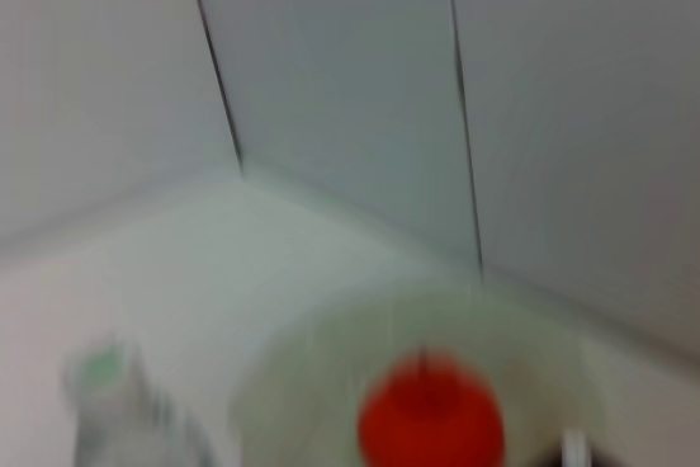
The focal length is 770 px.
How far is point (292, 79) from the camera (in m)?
0.77
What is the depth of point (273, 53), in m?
0.78
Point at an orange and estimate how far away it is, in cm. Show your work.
Pixel: (425, 430)
Edge pixels: (362, 407), (499, 407)
Size in pixels = 499 - 362 = 137 px
Physical size ~ 8.2 cm
Distance from the camera = focal length * physical size / size in pixels = 770 * 8.2 / 137 = 46.1 cm
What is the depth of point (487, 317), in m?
0.53
